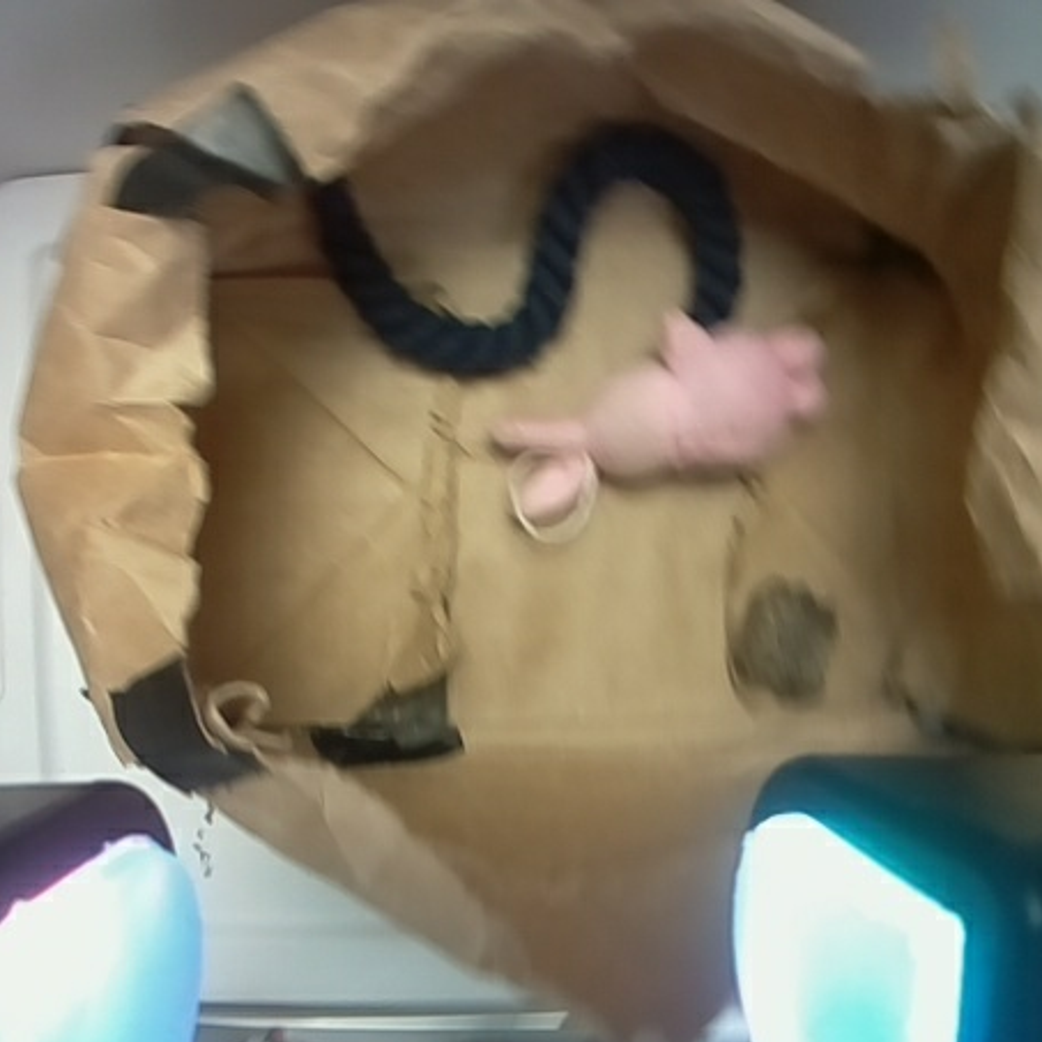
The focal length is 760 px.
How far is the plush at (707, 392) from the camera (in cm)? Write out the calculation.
Actual size ≈ 10.5 cm
Endpoints: (514, 465), (824, 349)
Size in pixels = √((824 − 514)² + (465 − 349)²) = 331 px
Distance = focal length × actual size / size in pixels = 760 × 10.5 / 331 = 24.1 cm
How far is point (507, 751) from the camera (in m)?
0.262
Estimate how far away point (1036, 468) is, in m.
0.163
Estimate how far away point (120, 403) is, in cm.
16.0
